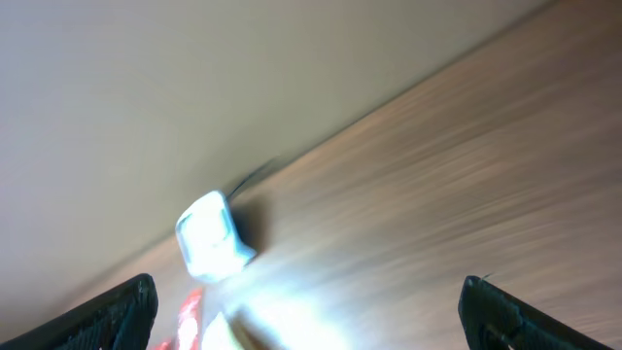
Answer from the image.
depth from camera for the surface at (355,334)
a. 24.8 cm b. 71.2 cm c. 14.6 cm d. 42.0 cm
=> d
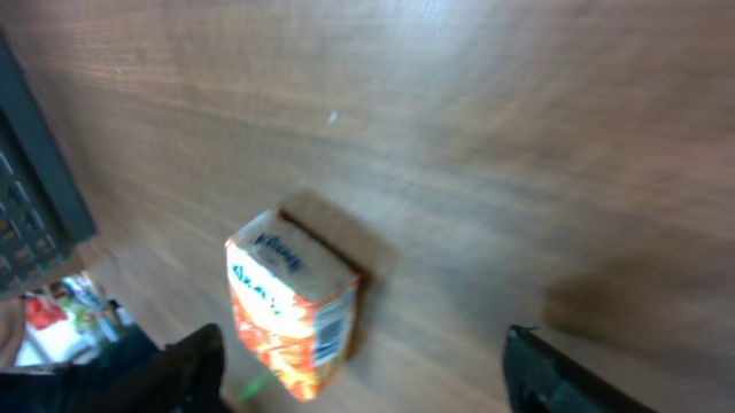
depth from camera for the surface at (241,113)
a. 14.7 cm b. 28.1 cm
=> a
